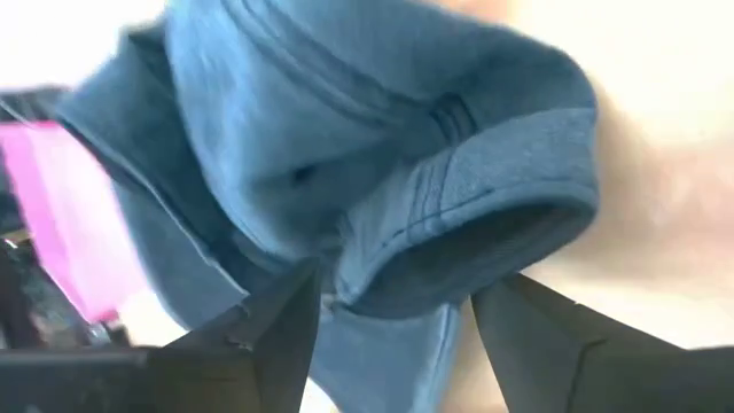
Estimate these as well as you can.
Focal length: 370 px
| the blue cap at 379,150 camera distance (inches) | 4.3 |
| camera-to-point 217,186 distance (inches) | 5.0 |
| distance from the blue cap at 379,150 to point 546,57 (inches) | 1.9 |
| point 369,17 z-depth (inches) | 3.5 |
